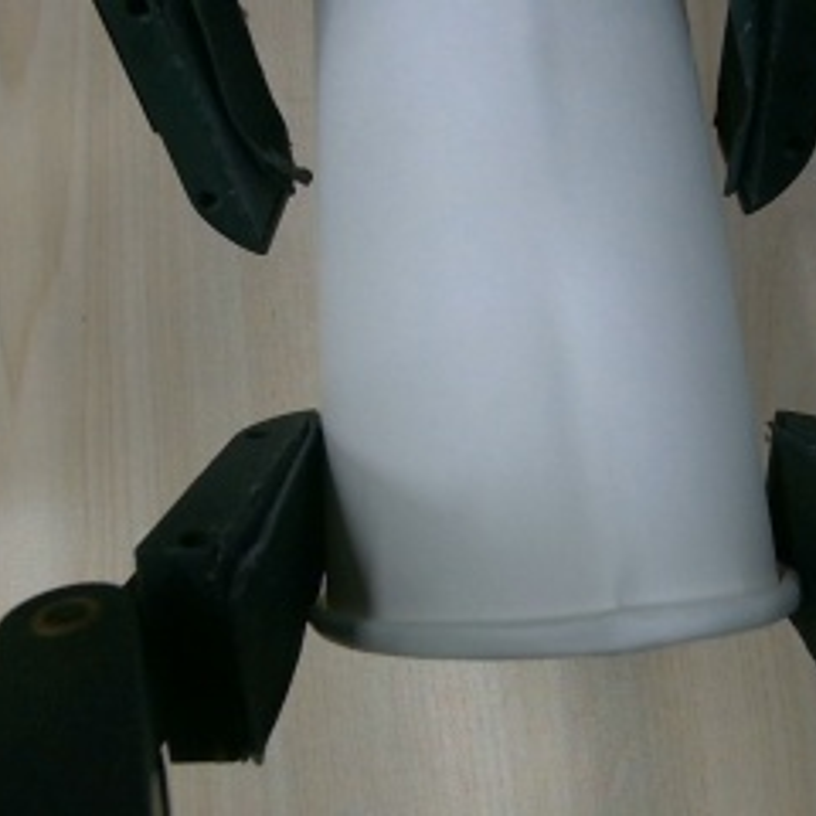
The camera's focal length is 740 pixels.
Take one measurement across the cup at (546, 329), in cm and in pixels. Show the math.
True span ≈ 4.7 cm
Endpoints: (321, 329), (739, 329)
Apparent span = 739 - 321 = 418 px
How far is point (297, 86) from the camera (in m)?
0.18
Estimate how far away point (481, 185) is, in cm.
7.5
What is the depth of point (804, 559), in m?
0.09
